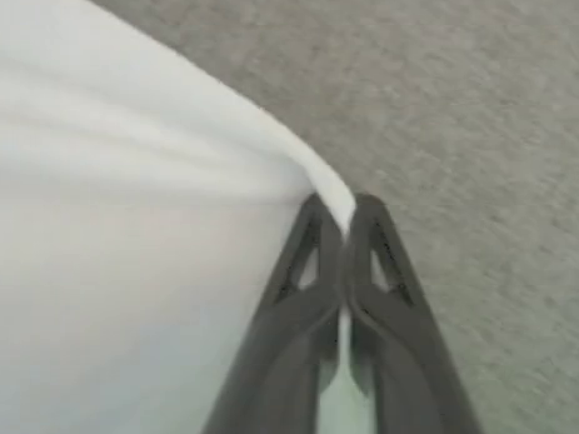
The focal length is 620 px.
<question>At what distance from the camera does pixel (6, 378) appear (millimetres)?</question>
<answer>It's about 97 millimetres away.</answer>
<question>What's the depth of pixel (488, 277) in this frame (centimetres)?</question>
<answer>Maybe 10.9 centimetres.</answer>
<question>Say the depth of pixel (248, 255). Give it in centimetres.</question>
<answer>It's about 10.2 centimetres away.</answer>
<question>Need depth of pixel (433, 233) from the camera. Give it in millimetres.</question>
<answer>Depth: 109 millimetres.</answer>
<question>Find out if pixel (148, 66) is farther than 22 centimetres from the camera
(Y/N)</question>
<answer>N</answer>
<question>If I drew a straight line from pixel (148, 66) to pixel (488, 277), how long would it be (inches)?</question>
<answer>The distance is about 2.7 inches.</answer>
